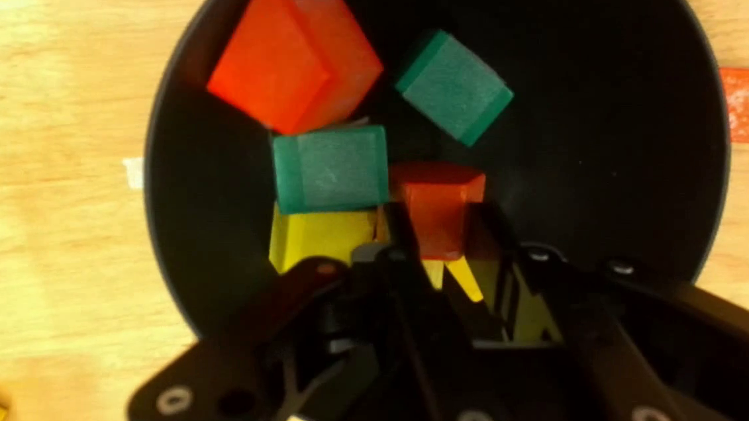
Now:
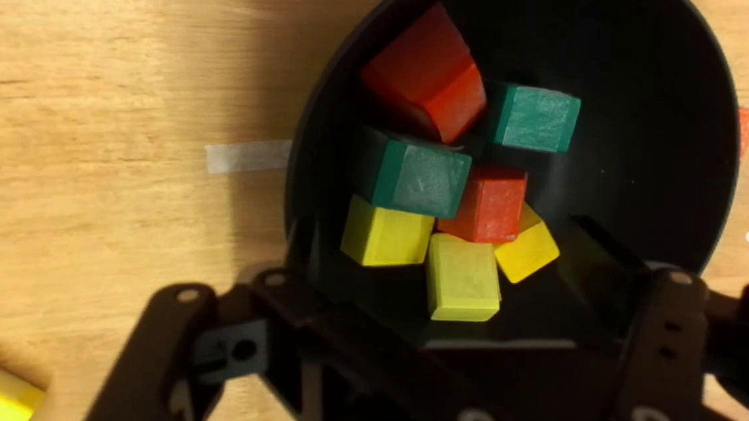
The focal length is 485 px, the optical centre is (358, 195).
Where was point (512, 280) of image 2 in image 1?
[473, 298]
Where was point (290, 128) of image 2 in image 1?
hidden
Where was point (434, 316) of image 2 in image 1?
hidden
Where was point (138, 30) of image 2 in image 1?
[36, 44]
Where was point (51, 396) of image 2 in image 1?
[14, 414]
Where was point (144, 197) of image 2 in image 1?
[70, 217]
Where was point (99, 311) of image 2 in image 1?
[45, 332]
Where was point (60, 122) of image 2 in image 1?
out of view
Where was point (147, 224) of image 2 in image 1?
[77, 243]
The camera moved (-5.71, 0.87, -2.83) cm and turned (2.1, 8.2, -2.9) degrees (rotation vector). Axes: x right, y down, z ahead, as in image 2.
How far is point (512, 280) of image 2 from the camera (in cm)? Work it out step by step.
Match in image 1: (473, 298)
Lens distortion: small
With the camera's turn undone = (473, 298) rotated by (-2.1, -8.2, 2.9) degrees = (397, 318)
Disparity in x = 397 − 512 = -115 px
Pixels from centre = 397 − 358 = 39 px
Depth = (focal length × move right − pixels from centre × move ahead) ÷ disparity = (485 × (-5.71) − 39 × (-2.83)) ÷ (-115) = (-2769.35 − (-110.37)) ÷ (-115) = -2658.98 ÷ (-115) = 23.1 cm
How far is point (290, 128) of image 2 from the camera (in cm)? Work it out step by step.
Match in image 1: hidden, so can't triangulate
Depth ≈ 21.9 cm
